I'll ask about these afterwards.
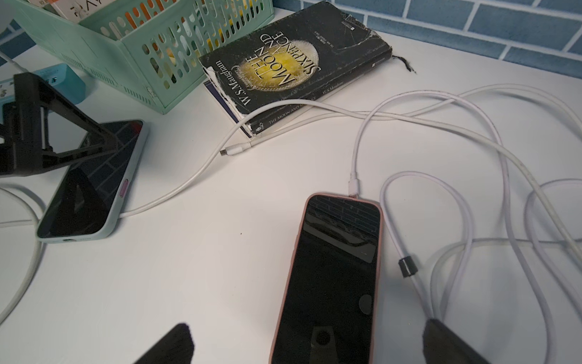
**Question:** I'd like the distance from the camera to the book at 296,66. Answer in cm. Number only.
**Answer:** 32.4

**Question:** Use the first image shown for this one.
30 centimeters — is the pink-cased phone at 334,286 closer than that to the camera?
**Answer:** Yes.

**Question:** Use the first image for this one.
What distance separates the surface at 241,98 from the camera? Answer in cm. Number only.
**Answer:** 30.0

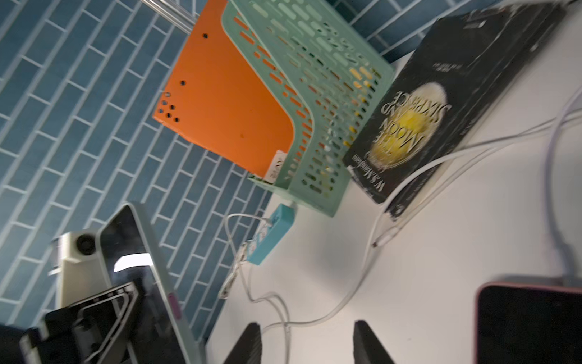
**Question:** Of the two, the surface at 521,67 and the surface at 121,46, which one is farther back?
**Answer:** surface at 121,46

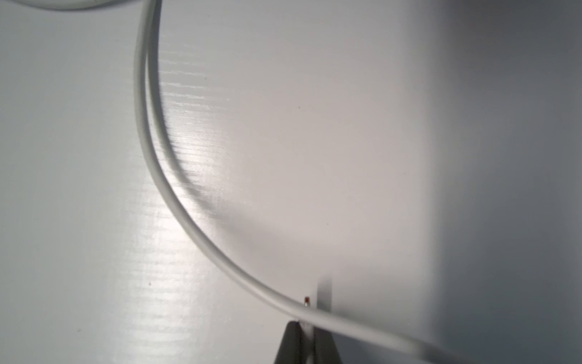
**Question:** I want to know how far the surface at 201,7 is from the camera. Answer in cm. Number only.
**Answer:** 13.0

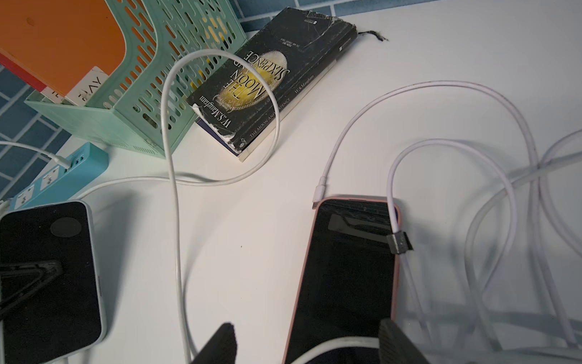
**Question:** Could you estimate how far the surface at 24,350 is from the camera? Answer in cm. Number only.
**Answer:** 21.6

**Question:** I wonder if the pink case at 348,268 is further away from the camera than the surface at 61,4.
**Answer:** No.

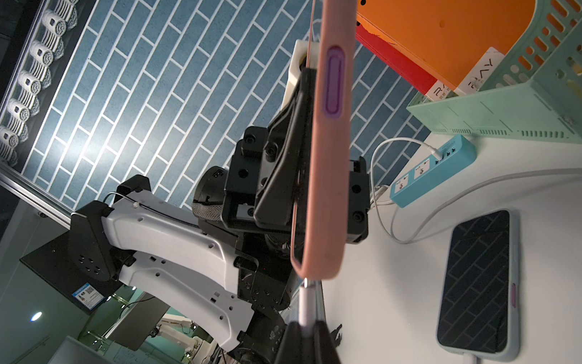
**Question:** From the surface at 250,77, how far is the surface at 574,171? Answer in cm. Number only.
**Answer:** 60.4

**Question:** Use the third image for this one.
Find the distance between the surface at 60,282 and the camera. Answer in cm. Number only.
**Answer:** 11.1

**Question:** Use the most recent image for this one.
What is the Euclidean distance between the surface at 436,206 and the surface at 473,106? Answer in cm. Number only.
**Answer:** 14.5

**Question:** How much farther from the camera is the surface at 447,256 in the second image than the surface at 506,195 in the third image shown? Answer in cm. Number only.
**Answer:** 9.9

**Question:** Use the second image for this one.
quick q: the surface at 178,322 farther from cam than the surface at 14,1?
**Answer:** No.

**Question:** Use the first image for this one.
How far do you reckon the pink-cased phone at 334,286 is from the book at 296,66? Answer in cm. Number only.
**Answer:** 25.6

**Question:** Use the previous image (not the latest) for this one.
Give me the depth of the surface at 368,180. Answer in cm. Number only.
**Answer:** 23.2

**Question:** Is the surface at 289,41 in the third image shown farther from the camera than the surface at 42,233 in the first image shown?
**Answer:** No.

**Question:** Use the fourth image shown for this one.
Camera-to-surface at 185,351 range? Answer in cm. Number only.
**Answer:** 21.1

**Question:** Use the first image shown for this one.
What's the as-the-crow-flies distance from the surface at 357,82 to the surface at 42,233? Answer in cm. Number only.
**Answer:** 39.5

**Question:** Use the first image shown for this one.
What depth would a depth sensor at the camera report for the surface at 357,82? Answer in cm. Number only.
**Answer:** 34.0

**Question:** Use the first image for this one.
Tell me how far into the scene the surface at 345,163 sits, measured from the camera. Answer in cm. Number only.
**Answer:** 27.3

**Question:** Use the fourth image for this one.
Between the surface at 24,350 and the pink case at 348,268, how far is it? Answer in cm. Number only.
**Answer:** 28.9

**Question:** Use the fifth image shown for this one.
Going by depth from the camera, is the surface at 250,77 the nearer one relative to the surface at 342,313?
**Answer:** No.

